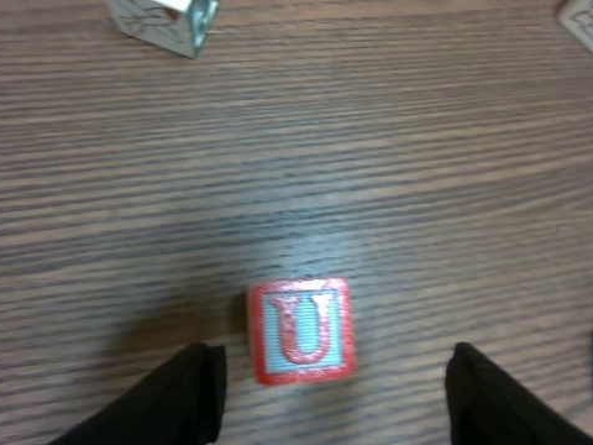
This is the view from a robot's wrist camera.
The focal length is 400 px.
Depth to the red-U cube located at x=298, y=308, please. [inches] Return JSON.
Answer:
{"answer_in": 4.8}
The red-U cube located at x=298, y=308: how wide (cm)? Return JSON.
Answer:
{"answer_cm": 3.1}
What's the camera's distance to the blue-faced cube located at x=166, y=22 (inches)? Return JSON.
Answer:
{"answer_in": 5.7}
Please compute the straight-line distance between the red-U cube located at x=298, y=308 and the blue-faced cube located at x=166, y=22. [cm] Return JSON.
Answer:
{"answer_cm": 11.3}
